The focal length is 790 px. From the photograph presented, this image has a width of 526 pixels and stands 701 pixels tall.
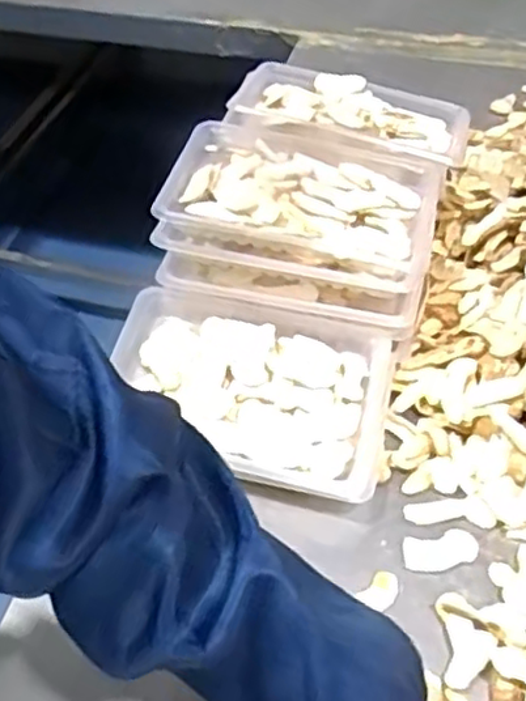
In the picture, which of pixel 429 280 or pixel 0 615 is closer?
pixel 0 615

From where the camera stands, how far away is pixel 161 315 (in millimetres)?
662

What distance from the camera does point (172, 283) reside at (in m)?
0.652

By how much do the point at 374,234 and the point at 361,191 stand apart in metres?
0.049

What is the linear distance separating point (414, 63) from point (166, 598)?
35.56 inches

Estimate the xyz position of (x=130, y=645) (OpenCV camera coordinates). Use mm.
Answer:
(-62, 137, 369)

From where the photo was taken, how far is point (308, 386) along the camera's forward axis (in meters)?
0.618

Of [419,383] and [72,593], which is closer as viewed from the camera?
[72,593]

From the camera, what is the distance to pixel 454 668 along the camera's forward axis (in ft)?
1.704

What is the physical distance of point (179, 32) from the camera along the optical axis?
3.808ft

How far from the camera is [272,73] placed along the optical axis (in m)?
0.808

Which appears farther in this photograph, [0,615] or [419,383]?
[419,383]

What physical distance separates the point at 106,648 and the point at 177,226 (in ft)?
1.114

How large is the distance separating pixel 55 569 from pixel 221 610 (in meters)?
0.082

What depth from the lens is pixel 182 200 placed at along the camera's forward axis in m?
0.631

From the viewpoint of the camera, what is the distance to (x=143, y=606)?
1.204 ft

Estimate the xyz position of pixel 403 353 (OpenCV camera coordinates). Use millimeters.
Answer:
(114, 2, 667)

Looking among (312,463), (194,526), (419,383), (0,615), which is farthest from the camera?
(419,383)

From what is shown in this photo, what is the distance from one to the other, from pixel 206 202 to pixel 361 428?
0.213 meters

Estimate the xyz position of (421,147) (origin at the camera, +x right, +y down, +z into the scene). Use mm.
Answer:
(138, -180, 705)

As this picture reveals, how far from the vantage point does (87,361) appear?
1.101ft

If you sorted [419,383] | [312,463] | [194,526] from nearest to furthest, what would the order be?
[194,526]
[312,463]
[419,383]

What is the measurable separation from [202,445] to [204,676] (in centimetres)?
11.1
